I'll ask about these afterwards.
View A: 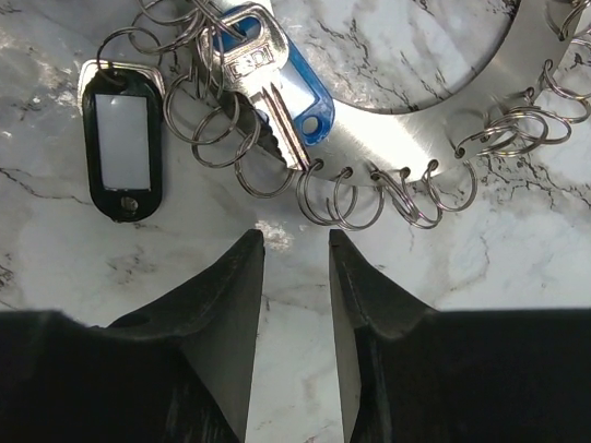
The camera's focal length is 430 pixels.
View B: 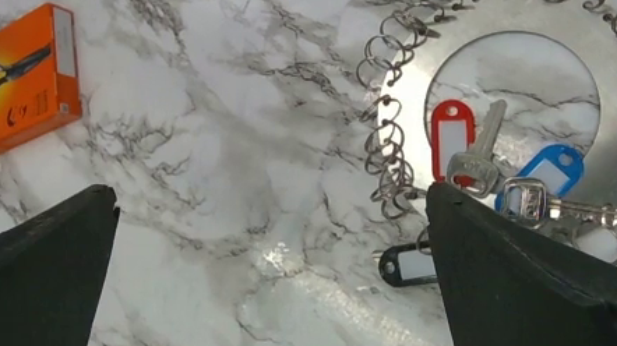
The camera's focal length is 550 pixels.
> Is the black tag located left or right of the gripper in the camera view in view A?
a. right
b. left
b
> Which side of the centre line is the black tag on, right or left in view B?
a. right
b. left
a
